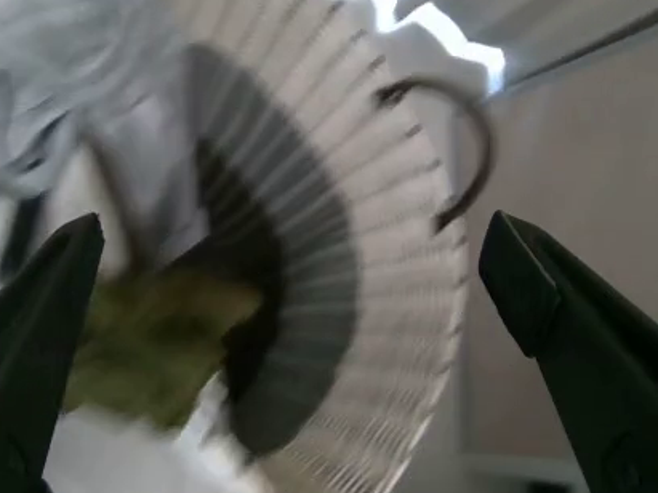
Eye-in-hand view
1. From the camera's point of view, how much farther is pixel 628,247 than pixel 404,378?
19.3 inches
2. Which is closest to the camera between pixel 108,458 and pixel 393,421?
pixel 393,421
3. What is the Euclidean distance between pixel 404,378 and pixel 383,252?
5.8 inches
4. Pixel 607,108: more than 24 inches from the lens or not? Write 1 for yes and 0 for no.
1
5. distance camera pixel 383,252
23.3 inches
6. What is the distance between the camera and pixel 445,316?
19.8 inches
